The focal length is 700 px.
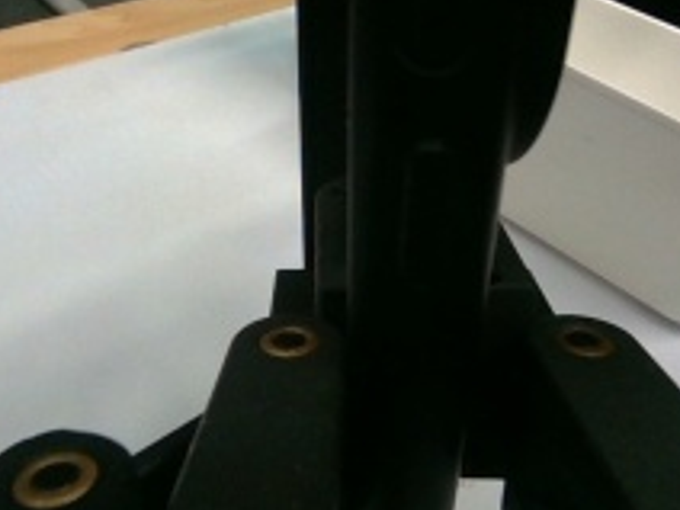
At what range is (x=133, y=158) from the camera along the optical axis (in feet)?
1.157

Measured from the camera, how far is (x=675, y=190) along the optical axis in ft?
0.951

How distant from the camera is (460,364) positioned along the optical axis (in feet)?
0.243

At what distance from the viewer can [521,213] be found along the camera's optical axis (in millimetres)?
353

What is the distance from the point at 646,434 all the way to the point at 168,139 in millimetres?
339

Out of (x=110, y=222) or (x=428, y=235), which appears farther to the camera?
(x=110, y=222)

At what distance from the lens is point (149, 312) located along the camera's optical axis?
0.282 meters

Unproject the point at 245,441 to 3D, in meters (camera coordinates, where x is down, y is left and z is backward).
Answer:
(0.016, 0.008, -0.061)

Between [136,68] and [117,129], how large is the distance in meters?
0.068

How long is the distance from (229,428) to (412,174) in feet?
0.091

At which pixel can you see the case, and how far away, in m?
[421,145], 0.060 m

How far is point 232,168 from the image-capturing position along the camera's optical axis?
1.180ft

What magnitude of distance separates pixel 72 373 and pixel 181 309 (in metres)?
0.050

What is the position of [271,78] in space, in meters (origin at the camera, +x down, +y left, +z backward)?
(-0.111, 0.044, -0.432)

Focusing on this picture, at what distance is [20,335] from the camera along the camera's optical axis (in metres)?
0.265

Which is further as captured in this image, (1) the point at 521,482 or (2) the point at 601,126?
(2) the point at 601,126

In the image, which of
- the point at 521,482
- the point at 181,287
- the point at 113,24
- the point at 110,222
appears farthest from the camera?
the point at 113,24

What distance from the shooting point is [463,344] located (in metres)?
0.073
